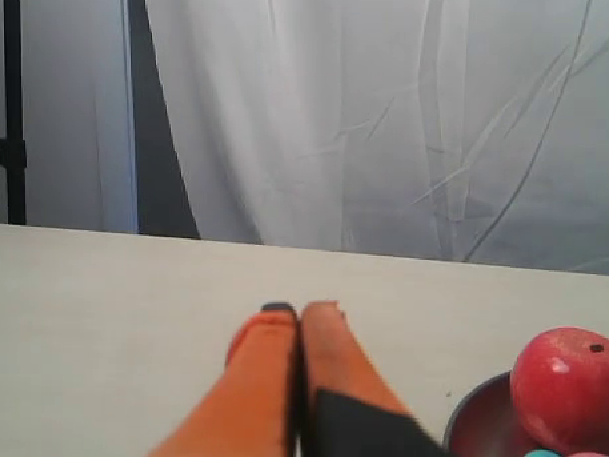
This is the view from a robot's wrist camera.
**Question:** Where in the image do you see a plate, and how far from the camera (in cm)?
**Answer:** (479,416), 44.6cm

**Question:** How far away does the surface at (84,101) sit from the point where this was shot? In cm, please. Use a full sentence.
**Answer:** Seen from the camera, the surface at (84,101) lies at a depth of 93.2cm.

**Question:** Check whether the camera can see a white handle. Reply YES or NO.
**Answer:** NO

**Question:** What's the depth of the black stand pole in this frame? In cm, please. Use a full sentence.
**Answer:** The camera sees the black stand pole at a depth of 71.9cm.

